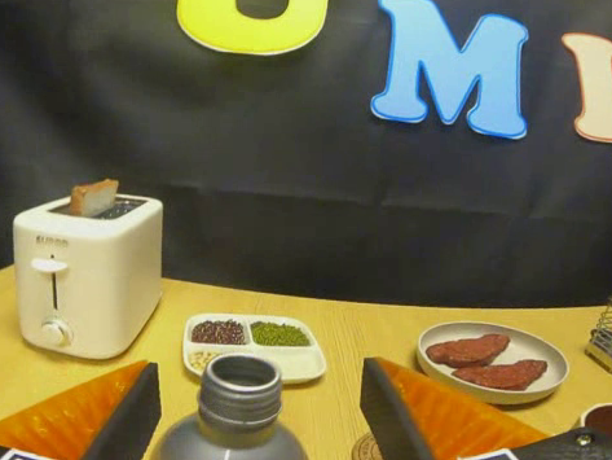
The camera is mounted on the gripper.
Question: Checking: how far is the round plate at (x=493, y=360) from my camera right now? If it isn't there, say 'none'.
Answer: 46.9cm.

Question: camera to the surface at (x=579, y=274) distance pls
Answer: 78.2cm.

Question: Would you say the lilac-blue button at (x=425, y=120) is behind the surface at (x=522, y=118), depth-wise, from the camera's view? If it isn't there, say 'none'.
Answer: none

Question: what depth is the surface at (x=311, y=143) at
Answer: 68.8cm.

